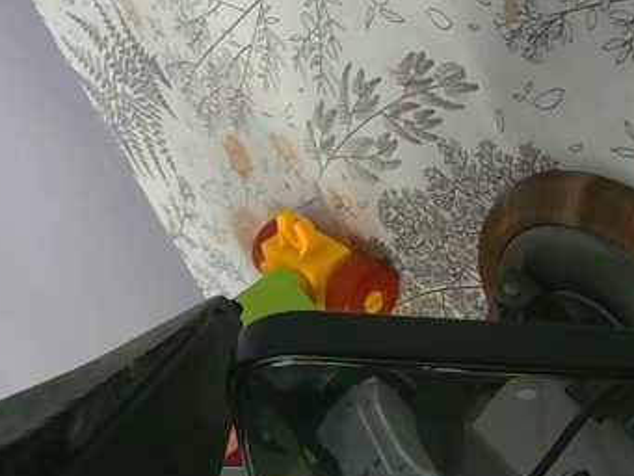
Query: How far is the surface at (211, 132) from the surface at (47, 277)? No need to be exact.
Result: Approximately 25 centimetres.
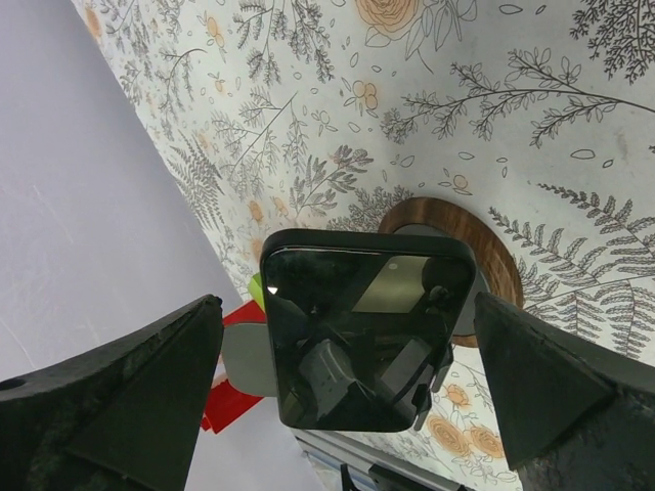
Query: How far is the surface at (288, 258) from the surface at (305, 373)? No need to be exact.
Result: Approximately 7 centimetres.
